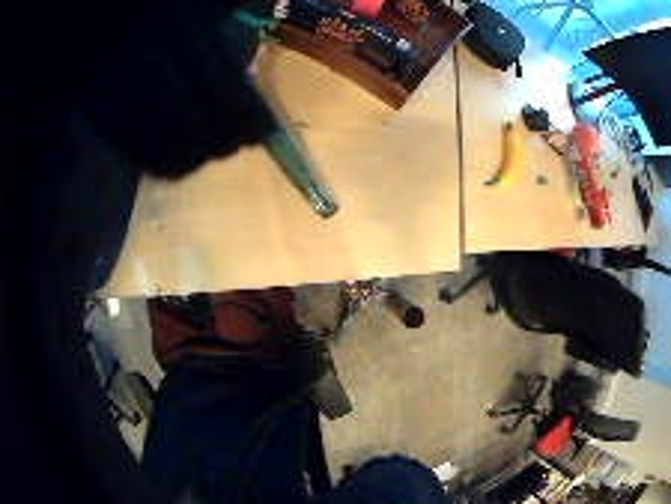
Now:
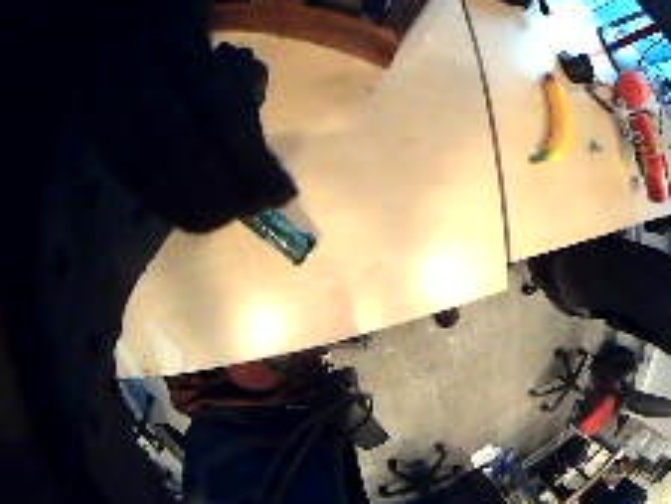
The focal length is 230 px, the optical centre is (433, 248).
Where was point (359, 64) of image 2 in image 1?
[381, 105]
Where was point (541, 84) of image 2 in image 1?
[502, 130]
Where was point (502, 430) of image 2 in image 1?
[459, 449]
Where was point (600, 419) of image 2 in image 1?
[557, 438]
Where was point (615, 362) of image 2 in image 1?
[574, 388]
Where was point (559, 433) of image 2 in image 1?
[517, 459]
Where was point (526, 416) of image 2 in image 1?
[484, 436]
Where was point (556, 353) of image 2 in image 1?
[515, 376]
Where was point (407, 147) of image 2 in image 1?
[403, 162]
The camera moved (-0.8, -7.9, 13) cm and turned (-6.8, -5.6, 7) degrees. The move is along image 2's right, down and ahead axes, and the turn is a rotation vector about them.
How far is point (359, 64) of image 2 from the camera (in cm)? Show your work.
Same point in image 1: (381, 105)
Lens distortion: too large to triangulate
Depth ≈ 20.6 cm
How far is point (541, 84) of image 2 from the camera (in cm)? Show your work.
Same point in image 1: (502, 130)
Lens distortion: too large to triangulate
Depth ≈ 29.0 cm
